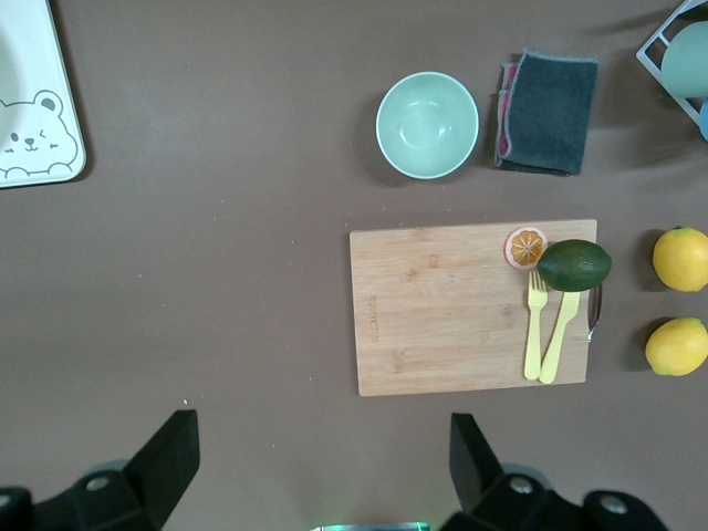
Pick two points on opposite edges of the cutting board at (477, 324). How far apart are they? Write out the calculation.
Actual size ≈ 23.8 cm
Edge pixels: (472, 225), (481, 388)
Size in pixels = √((481 - 472)² + (388 - 225)²) = 163 px
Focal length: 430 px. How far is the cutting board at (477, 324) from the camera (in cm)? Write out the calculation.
Depth = focal length × actual size / size in pixels = 430 × 23.8 / 163 = 62.8 cm
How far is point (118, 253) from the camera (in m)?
0.58
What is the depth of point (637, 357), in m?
0.62
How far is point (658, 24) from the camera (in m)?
0.53
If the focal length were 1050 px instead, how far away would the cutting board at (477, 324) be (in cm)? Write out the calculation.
Depth = focal length × actual size / size in pixels = 1050 × 23.8 / 163 = 153.3 cm
